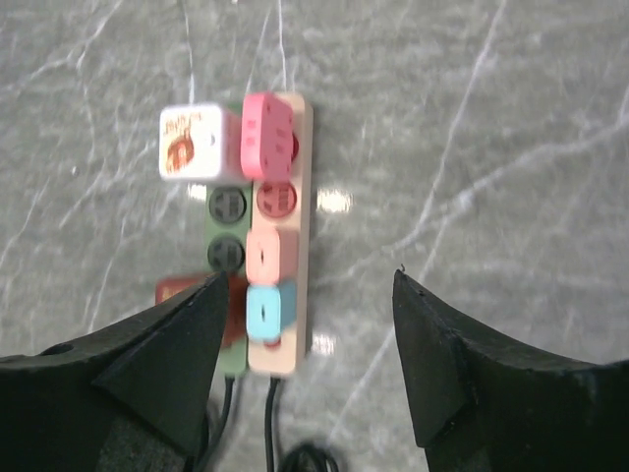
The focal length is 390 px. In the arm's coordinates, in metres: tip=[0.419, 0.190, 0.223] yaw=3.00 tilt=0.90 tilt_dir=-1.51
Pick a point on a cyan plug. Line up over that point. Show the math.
Cyan plug: pixel (268, 310)
Spot straight below the gripper: (375, 255)
Error right in the image ≈ -0.072 m
Error up in the image ≈ -0.040 m
Image right, in the arm's axes = (cos(yaw), sin(yaw)) = (cos(3.00), sin(3.00)) = (-0.990, 0.141)
Image up, in the arm's axes = (-sin(yaw), cos(yaw)) = (-0.141, -0.990)
Move = error right · image right + error up · image up = -0.072 · (-0.990, 0.141) + (-0.040) · (-0.141, -0.990) = (0.077, 0.029) m
Target = tip + move = (0.419, 0.190) + (0.077, 0.029) = (0.496, 0.219) m
Length of the move = √(0.077² + 0.029²) = 0.082 m
Lined up to begin with (within 0.02 m)? 0.082 ≥ 0.02, so no
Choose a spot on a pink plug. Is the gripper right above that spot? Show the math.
Pink plug: pixel (267, 136)
Spot straight below the gripper: (375, 255)
Error right in the image ≈ -0.070 m
Error up in the image ≈ 0.092 m
Image right, in the arm's axes = (cos(yaw), sin(yaw)) = (cos(3.00), sin(3.00)) = (-0.990, 0.141)
Image up, in the arm's axes = (-sin(yaw), cos(yaw)) = (-0.141, -0.990)
Move = error right · image right + error up · image up = -0.070 · (-0.990, 0.141) + 0.092 · (-0.141, -0.990) = (0.056, -0.101) m
Target = tip + move = (0.419, 0.190) + (0.056, -0.101) = (0.475, 0.089) m
Length of the move = √(0.056² + (-0.101)²) = 0.115 m
Lined up (within 0.02 m)? 0.115 ≥ 0.02, so no
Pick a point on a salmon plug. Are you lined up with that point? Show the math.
Salmon plug: pixel (270, 254)
Spot straight below the gripper: (375, 255)
Error right in the image ≈ -0.069 m
Error up in the image ≈ 0.003 m
Image right, in the arm's axes = (cos(yaw), sin(yaw)) = (cos(3.00), sin(3.00)) = (-0.990, 0.141)
Image up, in the arm's axes = (-sin(yaw), cos(yaw)) = (-0.141, -0.990)
Move = error right · image right + error up · image up = -0.069 · (-0.990, 0.141) + 0.003 · (-0.141, -0.990) = (0.068, -0.013) m
Target = tip + move = (0.419, 0.190) + (0.068, -0.013) = (0.487, 0.177) m
Length of the move = √(0.068² + (-0.013)²) = 0.069 m
Lined up (within 0.02 m)? 0.069 ≥ 0.02, so no
